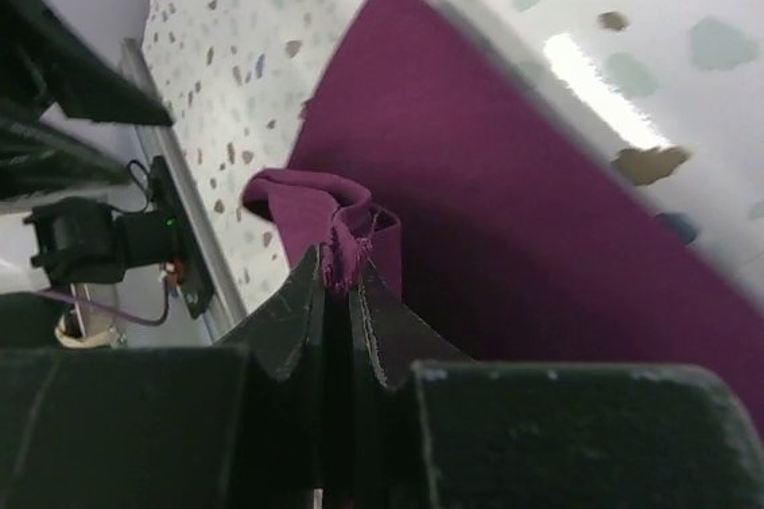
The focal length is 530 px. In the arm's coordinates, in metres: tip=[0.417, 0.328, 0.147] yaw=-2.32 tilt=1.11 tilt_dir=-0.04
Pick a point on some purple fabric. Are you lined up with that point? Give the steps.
Purple fabric: pixel (523, 253)
Spot straight below the gripper: (509, 226)
Error right in the image ≈ 0.006 m
Error up in the image ≈ -0.009 m
Image right, in the arm's axes = (cos(yaw), sin(yaw)) = (cos(-2.32), sin(-2.32)) = (-0.681, -0.732)
Image up, in the arm's axes = (-sin(yaw), cos(yaw)) = (0.732, -0.681)
Move = error right × image right + error up × image up = 0.006 × (-0.681, -0.732) + (-0.009) × (0.732, -0.681) = (-0.011, 0.002) m
Goal = tip + move = (0.417, 0.328) + (-0.011, 0.002) = (0.406, 0.330) m
Length of the move = √((-0.011)² + 0.002²) = 0.011 m
Lined up (within 0.02 m)? 0.011 < 0.02, so yes
